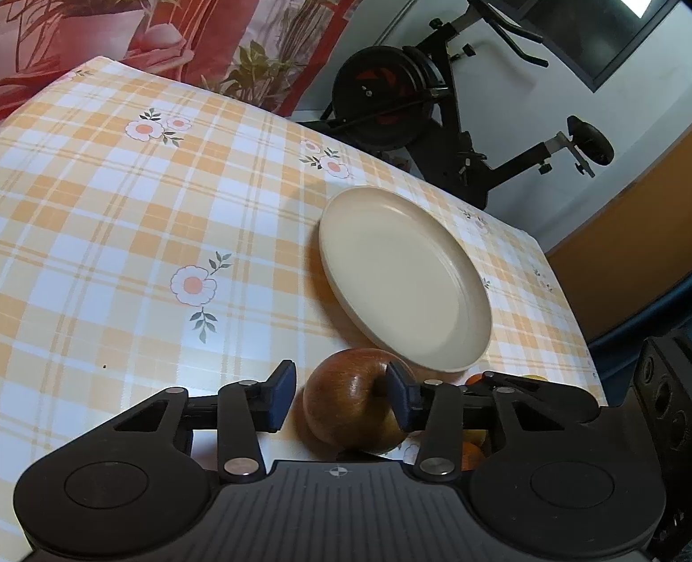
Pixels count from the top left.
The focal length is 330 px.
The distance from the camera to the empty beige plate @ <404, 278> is 31.1 cm.
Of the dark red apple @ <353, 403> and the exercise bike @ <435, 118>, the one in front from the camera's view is the dark red apple.
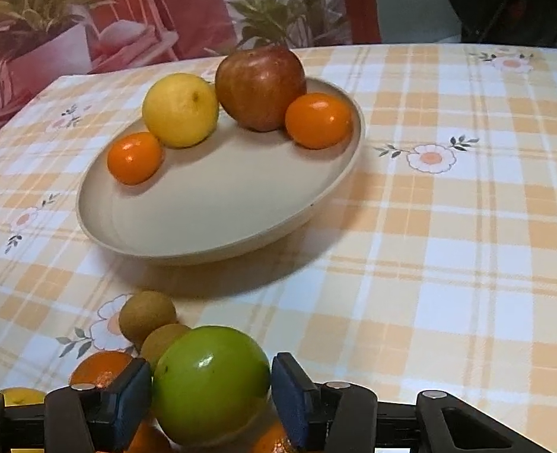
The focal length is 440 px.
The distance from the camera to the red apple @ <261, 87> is 28.6 cm.
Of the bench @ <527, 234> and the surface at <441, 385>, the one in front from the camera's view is the surface at <441, 385>.
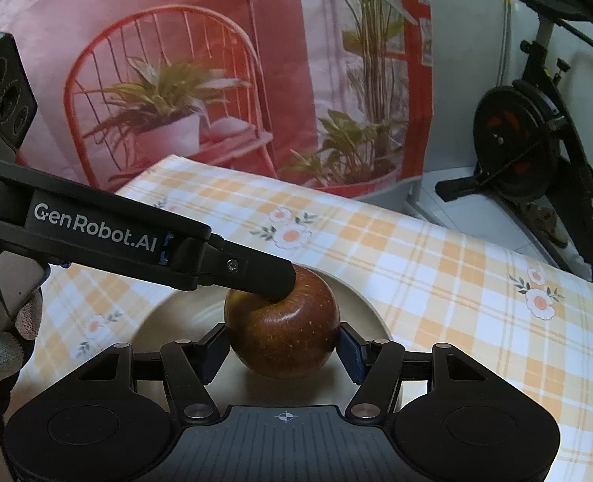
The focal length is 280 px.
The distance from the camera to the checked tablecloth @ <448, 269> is 23.9 cm.
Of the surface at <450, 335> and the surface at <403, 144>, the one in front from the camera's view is the surface at <450, 335>.
